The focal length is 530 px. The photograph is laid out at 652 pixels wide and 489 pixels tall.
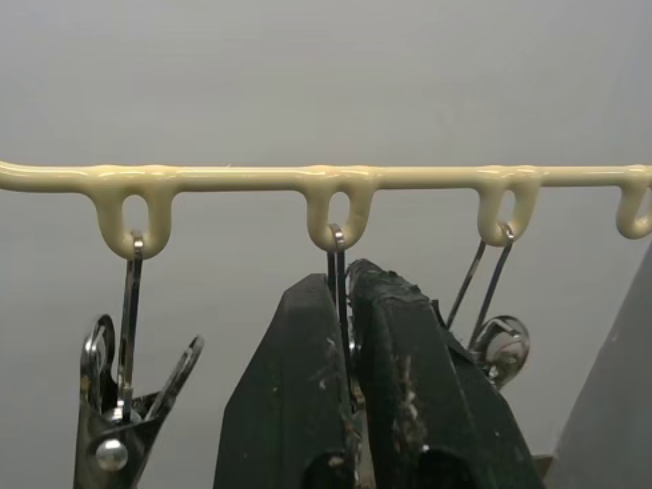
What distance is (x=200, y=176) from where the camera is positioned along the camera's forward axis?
0.374 ft

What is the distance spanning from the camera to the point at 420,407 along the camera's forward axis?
0.062 m

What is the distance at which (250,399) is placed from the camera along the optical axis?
67 millimetres

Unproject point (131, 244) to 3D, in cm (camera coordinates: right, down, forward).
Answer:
(-4.5, 0.0, 12.1)

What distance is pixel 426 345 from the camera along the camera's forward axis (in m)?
0.071

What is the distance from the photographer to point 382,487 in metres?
0.066

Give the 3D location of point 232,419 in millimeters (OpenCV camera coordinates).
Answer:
(-12, 22, 66)

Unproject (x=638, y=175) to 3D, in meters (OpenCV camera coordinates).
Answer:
(0.085, -0.019, 0.147)

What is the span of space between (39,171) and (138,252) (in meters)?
0.029

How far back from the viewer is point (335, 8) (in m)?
0.644

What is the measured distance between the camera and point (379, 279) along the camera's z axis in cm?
9.2

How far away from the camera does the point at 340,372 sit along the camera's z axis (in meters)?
0.069

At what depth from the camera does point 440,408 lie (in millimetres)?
62
